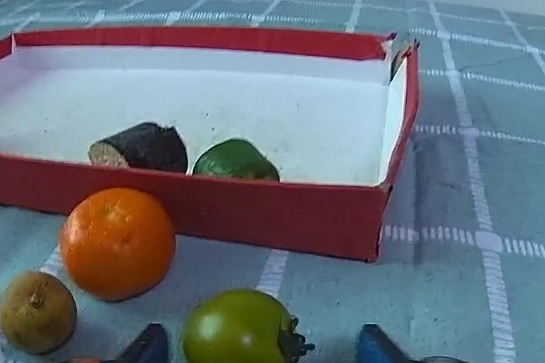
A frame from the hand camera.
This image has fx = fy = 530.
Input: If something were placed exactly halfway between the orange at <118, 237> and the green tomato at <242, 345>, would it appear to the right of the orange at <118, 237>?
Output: Yes.
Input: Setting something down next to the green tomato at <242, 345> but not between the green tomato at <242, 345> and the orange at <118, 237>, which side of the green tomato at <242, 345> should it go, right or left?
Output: Right.
